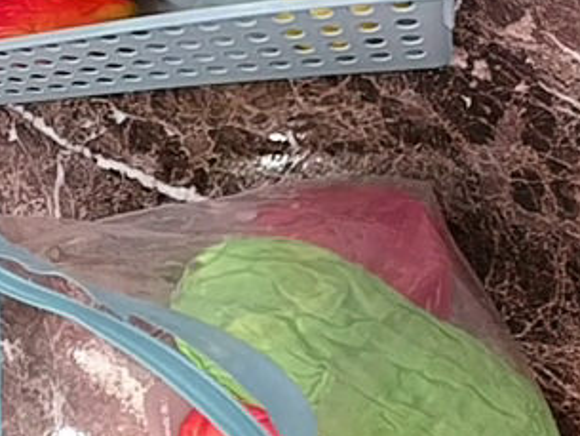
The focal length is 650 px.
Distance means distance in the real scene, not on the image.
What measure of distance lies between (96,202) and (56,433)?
0.118 m

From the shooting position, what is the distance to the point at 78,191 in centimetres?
32.4

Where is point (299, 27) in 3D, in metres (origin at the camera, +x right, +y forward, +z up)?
(0.004, 0.237, 0.071)

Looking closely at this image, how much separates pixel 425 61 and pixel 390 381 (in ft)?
0.588

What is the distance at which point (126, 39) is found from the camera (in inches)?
9.69

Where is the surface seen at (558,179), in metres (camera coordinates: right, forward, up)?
(0.113, 0.259, 0.015)

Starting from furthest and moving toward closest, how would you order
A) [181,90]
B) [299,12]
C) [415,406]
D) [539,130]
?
1. [181,90]
2. [539,130]
3. [299,12]
4. [415,406]

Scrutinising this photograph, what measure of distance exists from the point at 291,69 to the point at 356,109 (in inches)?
1.35

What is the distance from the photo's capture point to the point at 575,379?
0.795 feet

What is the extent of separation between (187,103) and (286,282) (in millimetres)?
203

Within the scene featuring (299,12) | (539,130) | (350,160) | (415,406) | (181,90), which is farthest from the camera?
(181,90)

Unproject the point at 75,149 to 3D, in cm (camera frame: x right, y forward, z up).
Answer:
(-11.3, 33.0, 3.5)

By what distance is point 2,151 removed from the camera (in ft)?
1.129

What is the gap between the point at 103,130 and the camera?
1.071ft

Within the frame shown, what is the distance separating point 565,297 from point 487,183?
0.059 m

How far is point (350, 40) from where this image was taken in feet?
0.823

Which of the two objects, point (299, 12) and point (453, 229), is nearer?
point (299, 12)

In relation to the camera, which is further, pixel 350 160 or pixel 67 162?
pixel 67 162

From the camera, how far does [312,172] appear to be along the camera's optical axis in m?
0.290

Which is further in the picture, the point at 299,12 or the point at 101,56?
the point at 101,56

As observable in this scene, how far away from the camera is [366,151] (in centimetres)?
28.6

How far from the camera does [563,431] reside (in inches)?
9.47

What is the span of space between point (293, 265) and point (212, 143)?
0.600ft
